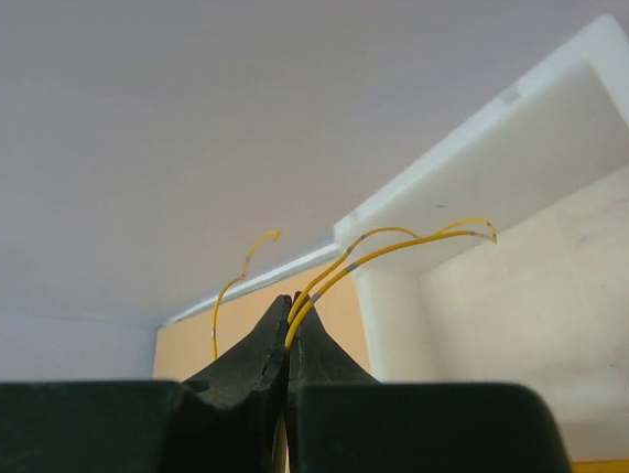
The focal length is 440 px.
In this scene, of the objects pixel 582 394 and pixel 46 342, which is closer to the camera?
pixel 582 394

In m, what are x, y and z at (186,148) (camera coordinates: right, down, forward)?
(-0.068, -0.047, 0.231)

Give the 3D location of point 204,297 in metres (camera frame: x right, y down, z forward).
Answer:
(-0.140, 0.077, 0.549)

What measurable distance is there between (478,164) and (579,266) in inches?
2.79

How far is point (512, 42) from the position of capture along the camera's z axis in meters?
0.155

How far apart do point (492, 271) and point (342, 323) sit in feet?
0.447

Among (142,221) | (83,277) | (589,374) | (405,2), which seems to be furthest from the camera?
(83,277)

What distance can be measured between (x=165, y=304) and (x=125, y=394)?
599 mm

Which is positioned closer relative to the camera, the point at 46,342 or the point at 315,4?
the point at 315,4

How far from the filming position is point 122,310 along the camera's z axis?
0.637m

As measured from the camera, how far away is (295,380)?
7.5cm

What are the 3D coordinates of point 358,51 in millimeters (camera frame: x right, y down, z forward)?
(16, -68, 161)

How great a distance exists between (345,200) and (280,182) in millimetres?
46

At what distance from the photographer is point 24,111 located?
0.199 metres

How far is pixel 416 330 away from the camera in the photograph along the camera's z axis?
240 millimetres

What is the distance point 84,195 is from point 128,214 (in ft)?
0.115

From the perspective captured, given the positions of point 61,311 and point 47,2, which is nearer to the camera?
point 47,2

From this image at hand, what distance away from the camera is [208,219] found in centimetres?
32.3

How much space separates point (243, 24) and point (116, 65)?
5.7 centimetres

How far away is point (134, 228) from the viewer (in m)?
0.344

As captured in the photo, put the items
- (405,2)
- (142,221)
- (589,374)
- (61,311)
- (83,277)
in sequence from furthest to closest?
1. (61,311)
2. (83,277)
3. (142,221)
4. (589,374)
5. (405,2)

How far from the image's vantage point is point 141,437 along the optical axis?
0.101 feet

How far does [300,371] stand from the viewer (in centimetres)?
8.1
